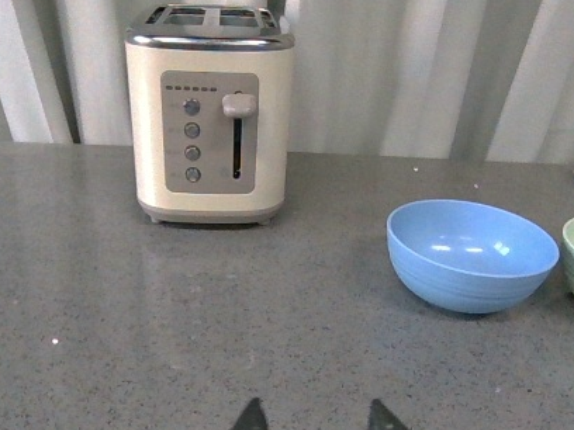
Query: I need the width of the blue bowl at <472, 257>. Answer in mm.
Result: 132 mm
Query: Give the depth of the blue bowl at <472, 257> relative to the camera. Answer in mm.
Result: 507 mm
Query: Where along the depth axis is the toaster at <208, 66>, counting from the camera, in mm?
Result: 478 mm
